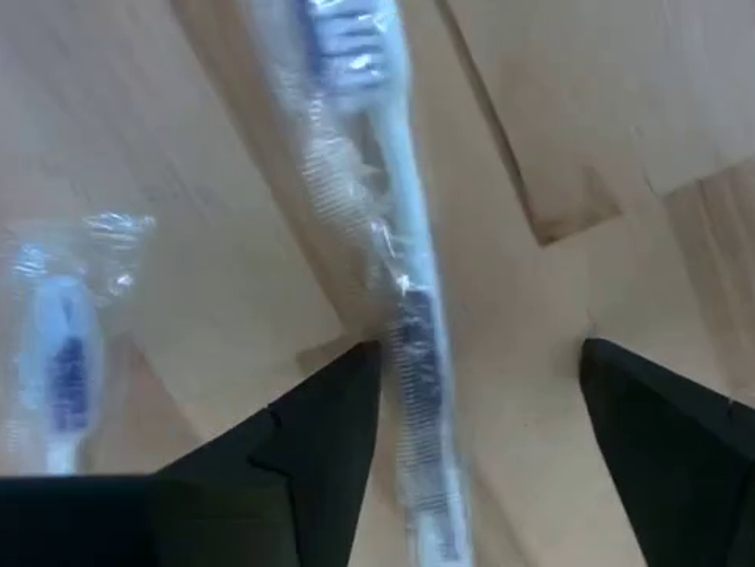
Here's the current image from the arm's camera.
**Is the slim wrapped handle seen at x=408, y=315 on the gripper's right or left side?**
left

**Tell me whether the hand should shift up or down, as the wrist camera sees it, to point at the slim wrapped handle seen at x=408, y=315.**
up

